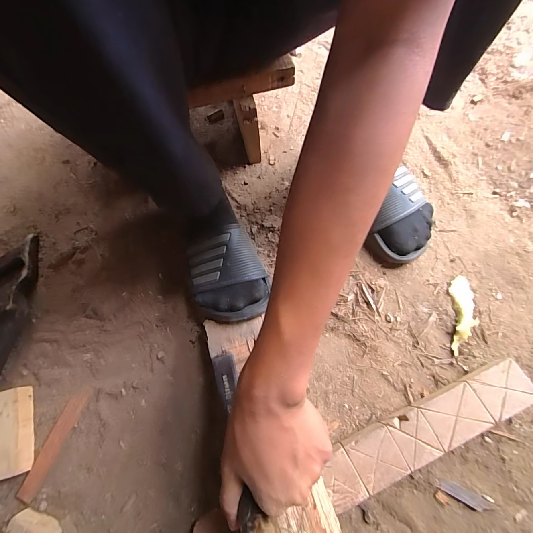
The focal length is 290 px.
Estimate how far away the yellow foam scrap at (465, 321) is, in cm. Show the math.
Edge pixels: (455, 277), (458, 355)
Real size ~ 11.0 cm
Size in pixels = sqrt((458 - 455)**2 + (355 - 277)**2) = 78 px
Depth = focal length * real size / size in pixels = 290 * 11.0 / 78 = 40.9 cm
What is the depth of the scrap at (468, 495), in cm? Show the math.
Edge pixels: (437, 482), (492, 509)
Real size ~ 7.1 cm
Size in pixels = sqrt((492 - 437)**2 + (509 - 482)**2) = 61 px
Depth = focal length * real size / size in pixels = 290 * 7.1 / 61 = 33.8 cm
